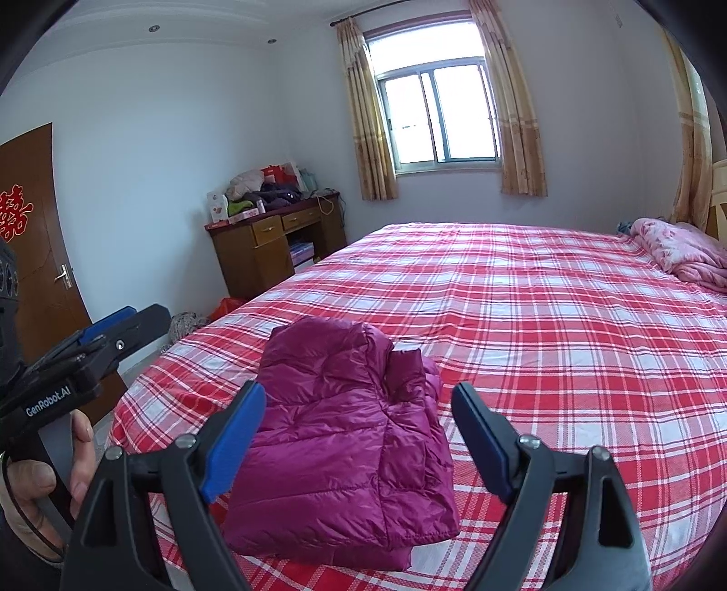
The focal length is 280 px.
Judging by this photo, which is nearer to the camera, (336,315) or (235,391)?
(235,391)

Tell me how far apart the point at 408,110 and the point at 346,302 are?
7.177 feet

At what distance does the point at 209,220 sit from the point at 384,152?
158.1cm

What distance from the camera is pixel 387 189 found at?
222.5 centimetres

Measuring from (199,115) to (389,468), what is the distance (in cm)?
270.7

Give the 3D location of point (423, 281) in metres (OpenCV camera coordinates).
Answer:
(0.186, -0.080, 0.730)

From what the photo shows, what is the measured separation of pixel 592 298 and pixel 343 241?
2398mm

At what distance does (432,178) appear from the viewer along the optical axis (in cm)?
205.5

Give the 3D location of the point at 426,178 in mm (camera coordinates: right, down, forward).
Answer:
(603, -1107, 2079)

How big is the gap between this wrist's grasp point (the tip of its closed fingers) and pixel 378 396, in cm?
15.1

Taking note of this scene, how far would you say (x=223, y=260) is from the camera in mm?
2095

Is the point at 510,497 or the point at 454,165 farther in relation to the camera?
the point at 454,165

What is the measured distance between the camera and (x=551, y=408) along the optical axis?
28.2cm

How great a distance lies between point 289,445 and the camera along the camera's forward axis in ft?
0.731

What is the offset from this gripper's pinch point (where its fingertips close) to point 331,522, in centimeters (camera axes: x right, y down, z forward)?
(-1.9, 12.0, 3.3)

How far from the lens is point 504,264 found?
0.755 m

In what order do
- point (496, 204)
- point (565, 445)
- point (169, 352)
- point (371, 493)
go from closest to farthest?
1. point (371, 493)
2. point (565, 445)
3. point (169, 352)
4. point (496, 204)

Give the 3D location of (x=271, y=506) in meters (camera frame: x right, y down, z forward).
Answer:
(-0.066, 0.155, 0.174)

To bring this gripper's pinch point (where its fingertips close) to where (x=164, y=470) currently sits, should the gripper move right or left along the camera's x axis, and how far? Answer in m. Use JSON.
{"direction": "left", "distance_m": 0.060}

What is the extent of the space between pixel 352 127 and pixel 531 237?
1.962 meters

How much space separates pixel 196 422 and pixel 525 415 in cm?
47.4

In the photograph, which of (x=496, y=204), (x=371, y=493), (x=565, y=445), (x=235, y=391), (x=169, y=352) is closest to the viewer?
(x=371, y=493)

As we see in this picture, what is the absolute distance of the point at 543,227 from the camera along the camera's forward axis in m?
1.116

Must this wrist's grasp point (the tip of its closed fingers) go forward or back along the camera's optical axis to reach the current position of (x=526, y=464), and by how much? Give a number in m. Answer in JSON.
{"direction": "back", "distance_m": 0.064}

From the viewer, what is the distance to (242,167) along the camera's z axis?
7.038ft

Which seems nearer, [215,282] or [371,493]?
[371,493]

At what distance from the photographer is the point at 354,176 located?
238.6 centimetres
